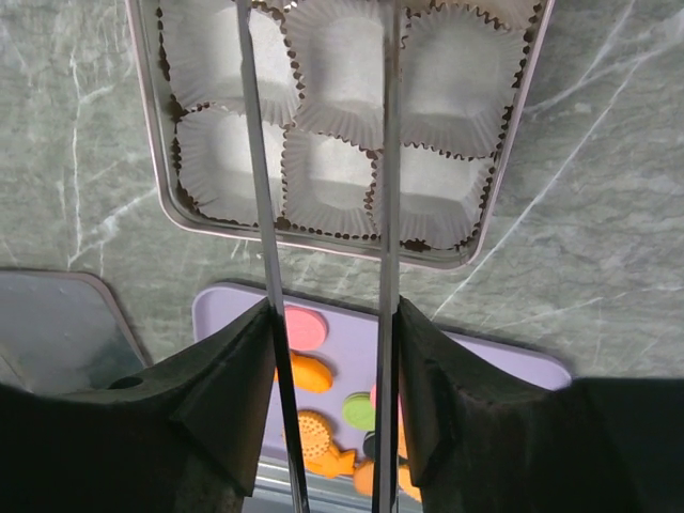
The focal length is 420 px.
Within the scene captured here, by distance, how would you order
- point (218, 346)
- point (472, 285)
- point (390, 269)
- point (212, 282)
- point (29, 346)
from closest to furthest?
point (218, 346), point (390, 269), point (472, 285), point (212, 282), point (29, 346)

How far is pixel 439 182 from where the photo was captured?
25.9 centimetres

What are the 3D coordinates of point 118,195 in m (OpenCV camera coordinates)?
(-0.173, -0.044, 0.311)

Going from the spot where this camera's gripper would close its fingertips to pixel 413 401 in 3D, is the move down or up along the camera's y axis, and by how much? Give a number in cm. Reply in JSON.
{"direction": "down", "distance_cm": 1.9}

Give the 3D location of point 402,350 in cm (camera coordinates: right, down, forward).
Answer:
(1.6, 2.9, 12.6)

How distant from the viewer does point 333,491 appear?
477mm

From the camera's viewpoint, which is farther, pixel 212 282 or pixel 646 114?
pixel 212 282

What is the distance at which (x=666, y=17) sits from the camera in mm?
202

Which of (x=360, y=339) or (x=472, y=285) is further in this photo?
(x=360, y=339)

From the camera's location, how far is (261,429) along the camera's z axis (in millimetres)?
122

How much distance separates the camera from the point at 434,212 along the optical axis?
266 mm

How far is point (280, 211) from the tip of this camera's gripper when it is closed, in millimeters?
119

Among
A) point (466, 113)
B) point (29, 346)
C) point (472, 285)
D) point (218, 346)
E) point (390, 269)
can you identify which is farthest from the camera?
point (29, 346)

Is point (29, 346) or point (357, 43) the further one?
point (29, 346)

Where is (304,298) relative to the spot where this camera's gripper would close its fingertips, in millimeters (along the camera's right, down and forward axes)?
(-31, 16, 181)

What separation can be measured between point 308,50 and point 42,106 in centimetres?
20.2

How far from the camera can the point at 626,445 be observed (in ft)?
0.101

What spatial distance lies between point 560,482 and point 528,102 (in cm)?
23.4

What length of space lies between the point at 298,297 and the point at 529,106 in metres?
0.207

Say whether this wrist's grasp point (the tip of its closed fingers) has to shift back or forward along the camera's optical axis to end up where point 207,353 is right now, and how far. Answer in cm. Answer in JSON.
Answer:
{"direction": "back", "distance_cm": 5.6}

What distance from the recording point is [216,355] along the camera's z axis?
0.091 meters

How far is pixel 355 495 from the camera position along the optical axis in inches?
18.63

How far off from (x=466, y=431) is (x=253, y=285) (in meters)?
0.293

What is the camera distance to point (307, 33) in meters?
0.205

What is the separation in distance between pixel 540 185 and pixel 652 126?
6.3 centimetres

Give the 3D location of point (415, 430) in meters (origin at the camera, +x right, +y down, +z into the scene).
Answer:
(0.016, 0.043, 0.103)

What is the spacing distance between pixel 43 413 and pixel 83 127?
305mm
